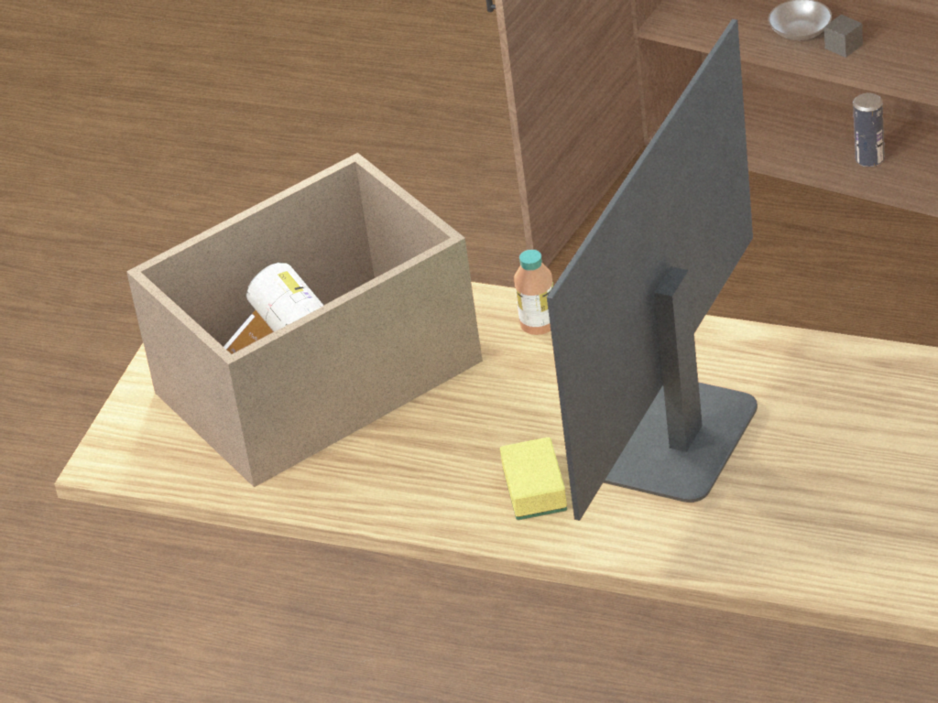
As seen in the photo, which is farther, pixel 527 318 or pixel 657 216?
pixel 527 318

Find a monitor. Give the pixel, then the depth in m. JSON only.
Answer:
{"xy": [658, 304], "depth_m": 4.208}

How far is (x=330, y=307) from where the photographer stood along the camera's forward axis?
434.2 centimetres

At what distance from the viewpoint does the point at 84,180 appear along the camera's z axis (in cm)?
623.2

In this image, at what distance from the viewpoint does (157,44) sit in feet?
21.491

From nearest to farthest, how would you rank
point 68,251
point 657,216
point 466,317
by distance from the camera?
point 657,216, point 466,317, point 68,251

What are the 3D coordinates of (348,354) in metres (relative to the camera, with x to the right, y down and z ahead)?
(-0.161, 0.004, 4.400)

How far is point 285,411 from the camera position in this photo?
4.382m

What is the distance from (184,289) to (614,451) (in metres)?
0.692

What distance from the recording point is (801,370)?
176.22 inches

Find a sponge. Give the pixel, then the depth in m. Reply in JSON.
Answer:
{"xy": [533, 479], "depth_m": 4.309}

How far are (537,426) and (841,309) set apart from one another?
4.532 ft

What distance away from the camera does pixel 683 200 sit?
4.232 metres

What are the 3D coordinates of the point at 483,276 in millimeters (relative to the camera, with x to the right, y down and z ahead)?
(25, -133, 5881)

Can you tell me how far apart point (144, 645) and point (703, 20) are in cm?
158.2

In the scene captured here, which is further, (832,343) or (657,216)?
(832,343)

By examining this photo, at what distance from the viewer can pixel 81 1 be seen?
6.698m

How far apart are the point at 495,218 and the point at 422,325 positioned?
5.138 ft

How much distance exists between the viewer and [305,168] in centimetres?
618.3
